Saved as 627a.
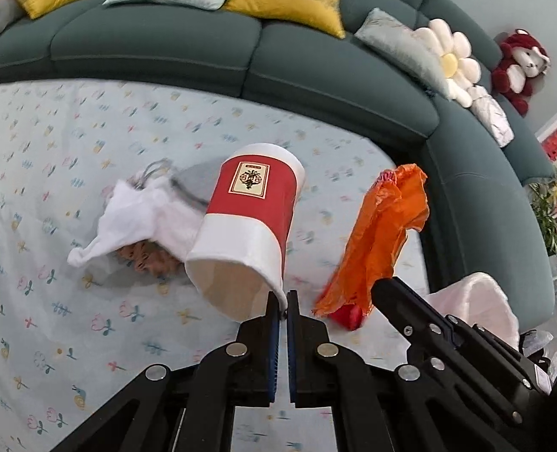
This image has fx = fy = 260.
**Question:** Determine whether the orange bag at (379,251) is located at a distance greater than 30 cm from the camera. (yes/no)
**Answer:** No

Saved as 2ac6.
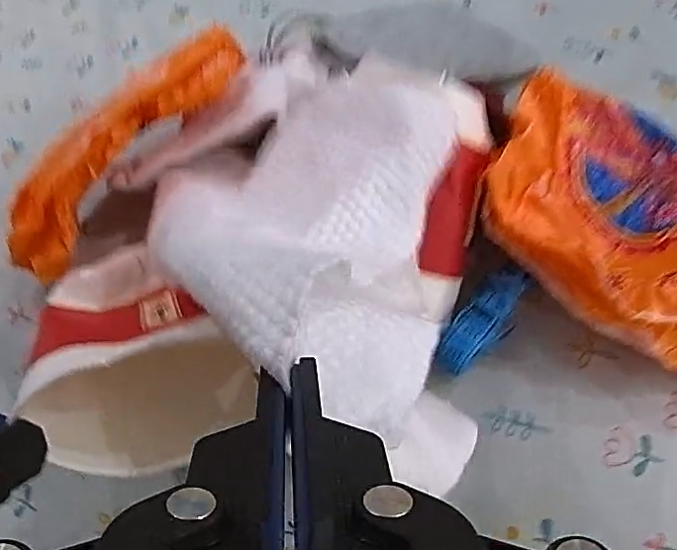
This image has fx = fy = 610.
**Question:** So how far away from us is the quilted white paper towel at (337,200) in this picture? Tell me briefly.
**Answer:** 17.9 cm, roughly.

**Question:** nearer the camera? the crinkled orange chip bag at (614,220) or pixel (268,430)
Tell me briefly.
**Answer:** Pixel (268,430) is in front.

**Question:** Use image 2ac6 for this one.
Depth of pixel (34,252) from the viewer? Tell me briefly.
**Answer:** It's roughly 22.2 cm from the lens.

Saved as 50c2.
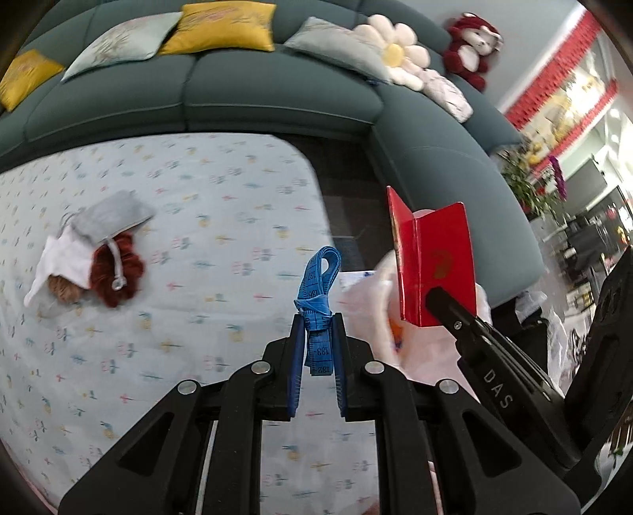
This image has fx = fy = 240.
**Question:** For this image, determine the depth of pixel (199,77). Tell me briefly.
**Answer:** It's 52.3 cm away.

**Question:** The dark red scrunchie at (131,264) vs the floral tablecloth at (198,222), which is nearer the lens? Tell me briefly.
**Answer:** The dark red scrunchie is in front.

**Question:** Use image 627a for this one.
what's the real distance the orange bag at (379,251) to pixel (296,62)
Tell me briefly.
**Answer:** approx 69.3 cm

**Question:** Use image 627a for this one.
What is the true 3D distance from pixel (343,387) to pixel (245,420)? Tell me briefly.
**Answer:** roughly 17.3 cm

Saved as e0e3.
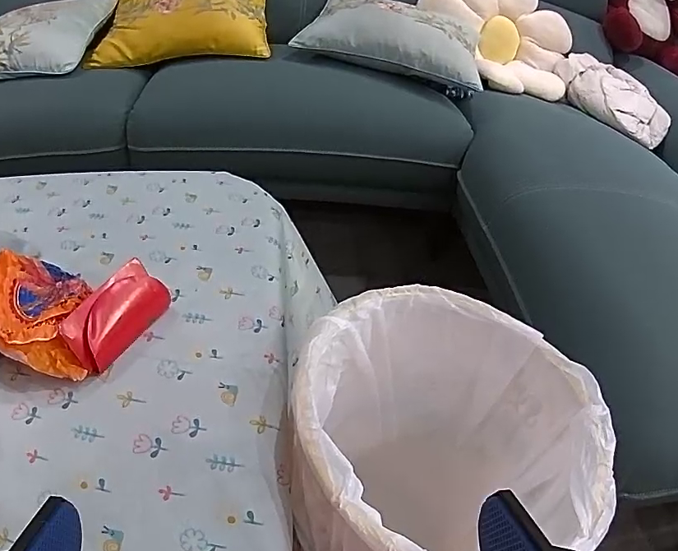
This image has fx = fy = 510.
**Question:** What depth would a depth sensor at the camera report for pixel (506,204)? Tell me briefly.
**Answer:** Roughly 84.0 cm.

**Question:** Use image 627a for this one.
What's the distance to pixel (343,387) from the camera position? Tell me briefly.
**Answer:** That's 6.0 cm.

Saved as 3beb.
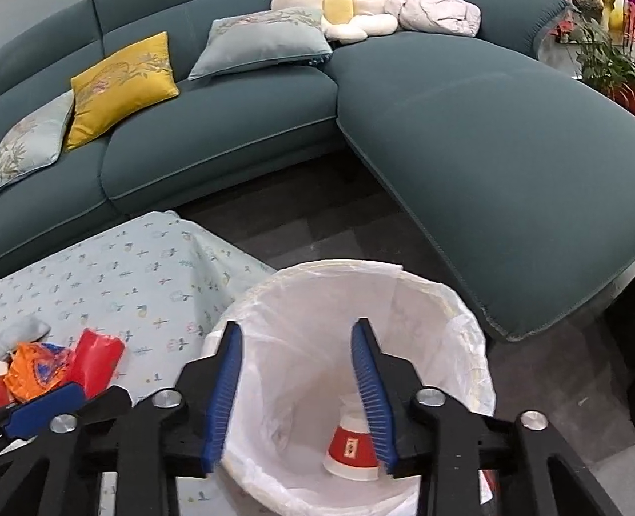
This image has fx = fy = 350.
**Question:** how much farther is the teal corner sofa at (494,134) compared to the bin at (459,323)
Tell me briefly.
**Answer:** Around 28.0 cm deeper.

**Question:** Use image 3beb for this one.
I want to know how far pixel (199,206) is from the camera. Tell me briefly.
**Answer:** 120.6 cm or so.

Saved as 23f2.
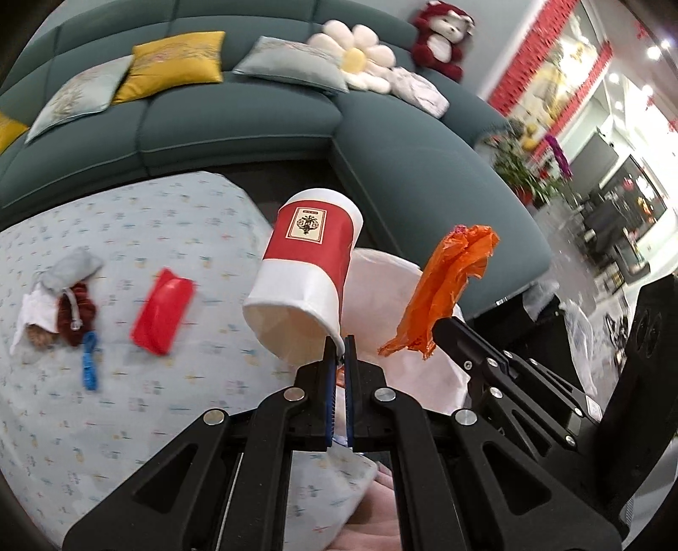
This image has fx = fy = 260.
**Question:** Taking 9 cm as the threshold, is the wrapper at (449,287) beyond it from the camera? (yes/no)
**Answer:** Yes

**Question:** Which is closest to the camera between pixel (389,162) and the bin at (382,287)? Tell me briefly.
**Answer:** The bin at (382,287) is closest.

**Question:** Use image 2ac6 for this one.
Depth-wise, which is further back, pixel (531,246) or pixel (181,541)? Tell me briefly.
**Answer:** That would be pixel (531,246).

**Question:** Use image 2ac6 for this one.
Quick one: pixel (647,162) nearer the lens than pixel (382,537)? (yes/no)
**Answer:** No

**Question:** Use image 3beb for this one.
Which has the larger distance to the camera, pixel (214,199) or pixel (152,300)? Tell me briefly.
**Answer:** Pixel (214,199) lies farther out.

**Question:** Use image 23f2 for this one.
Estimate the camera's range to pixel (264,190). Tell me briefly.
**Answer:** 101.8 cm or so.

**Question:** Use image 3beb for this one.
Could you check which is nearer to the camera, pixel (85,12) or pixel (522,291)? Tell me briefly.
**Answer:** Pixel (522,291).

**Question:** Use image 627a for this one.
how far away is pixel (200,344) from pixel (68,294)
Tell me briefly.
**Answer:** About 13.1 cm apart.

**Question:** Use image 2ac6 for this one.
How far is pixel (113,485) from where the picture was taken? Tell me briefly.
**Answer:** Estimated at 22.0 cm.

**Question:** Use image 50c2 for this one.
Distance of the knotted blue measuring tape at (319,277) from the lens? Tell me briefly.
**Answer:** 12.2 cm.

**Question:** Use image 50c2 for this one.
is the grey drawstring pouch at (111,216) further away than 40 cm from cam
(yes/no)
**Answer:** No

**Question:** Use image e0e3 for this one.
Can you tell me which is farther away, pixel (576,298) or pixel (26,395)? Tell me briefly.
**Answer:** Pixel (576,298) sits farther back.

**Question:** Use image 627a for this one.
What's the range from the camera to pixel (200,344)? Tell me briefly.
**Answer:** Pixel (200,344) sits about 19.8 cm away.

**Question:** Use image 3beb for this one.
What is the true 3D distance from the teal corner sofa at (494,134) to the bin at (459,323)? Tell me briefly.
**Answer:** That's roughly 45.1 cm.

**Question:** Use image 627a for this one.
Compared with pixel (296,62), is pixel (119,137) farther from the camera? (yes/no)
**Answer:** No

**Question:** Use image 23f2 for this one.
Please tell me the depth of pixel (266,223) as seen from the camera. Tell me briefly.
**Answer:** That's 49.6 cm.

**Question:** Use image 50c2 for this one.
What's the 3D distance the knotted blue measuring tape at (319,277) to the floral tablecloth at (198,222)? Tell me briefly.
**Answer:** About 20.9 cm apart.

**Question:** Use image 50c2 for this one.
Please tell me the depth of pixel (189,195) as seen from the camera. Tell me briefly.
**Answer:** It's roughly 27.6 cm from the lens.

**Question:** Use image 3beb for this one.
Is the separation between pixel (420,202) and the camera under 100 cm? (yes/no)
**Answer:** Yes

